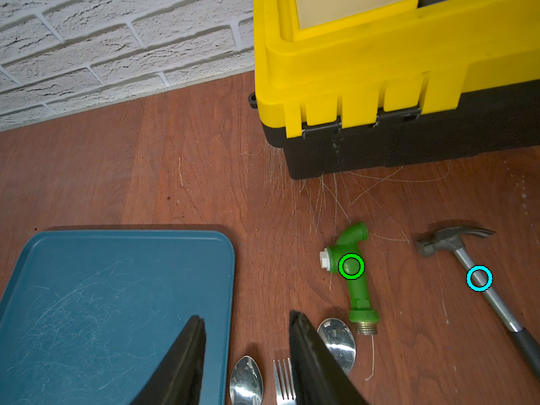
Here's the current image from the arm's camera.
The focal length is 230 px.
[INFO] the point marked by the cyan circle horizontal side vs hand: right
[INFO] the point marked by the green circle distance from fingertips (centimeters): 16.9
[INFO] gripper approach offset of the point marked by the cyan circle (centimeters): 9.8
